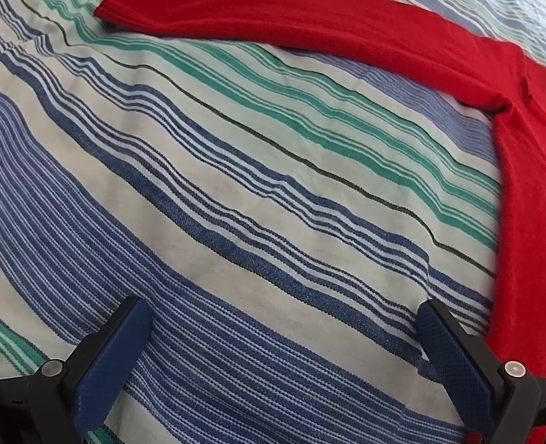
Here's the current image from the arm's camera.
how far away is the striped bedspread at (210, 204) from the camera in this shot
~121 mm
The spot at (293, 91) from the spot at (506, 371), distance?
~158 mm
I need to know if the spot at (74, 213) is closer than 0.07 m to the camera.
no
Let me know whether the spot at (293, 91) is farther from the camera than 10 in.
no
